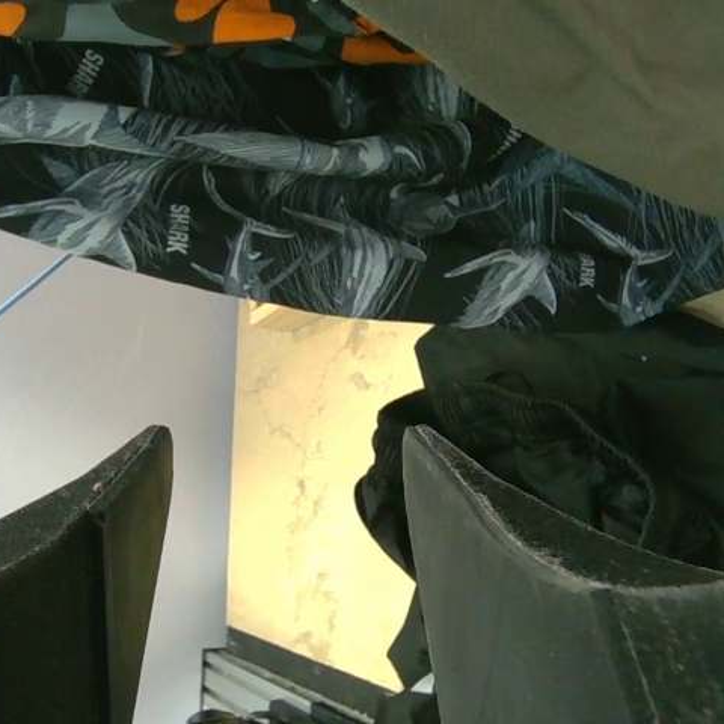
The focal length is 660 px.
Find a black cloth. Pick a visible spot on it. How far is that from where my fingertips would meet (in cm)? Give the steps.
Where the fingertips would meet: pixel (287, 439), depth ~ 15.0 cm
Black cloth: pixel (328, 189), depth ~ 29.2 cm
Ahead = object depth - fingertip depth = 29.2 - 15.0 = 14.2 cm
Right of the fingertips ~ 1.6 cm
Down from the fingertips ~ -9.7 cm
Distance = sqrt(ahead**2 + right**2 + down**2) = sqrt(14.2**2 + 1.6**2 + (-9.7)**2) = 17.3 cm
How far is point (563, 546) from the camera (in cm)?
7.9
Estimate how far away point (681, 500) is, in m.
0.290
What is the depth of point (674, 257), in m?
0.317
